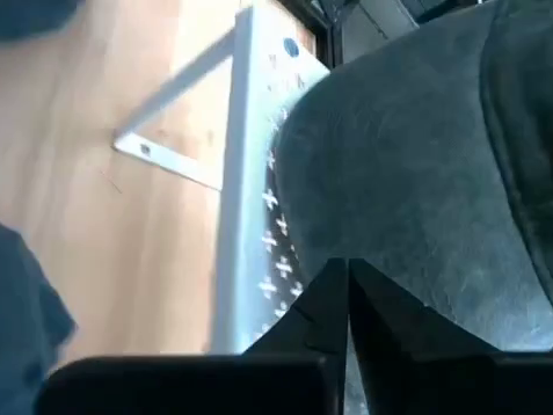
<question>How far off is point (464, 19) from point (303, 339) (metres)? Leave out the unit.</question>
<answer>0.128</answer>
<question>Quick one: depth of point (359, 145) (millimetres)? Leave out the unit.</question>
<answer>127</answer>
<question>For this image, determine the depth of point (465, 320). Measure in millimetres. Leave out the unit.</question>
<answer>116</answer>
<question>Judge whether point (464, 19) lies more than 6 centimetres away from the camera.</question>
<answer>Yes.</answer>
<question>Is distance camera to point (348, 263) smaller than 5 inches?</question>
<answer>Yes.</answer>
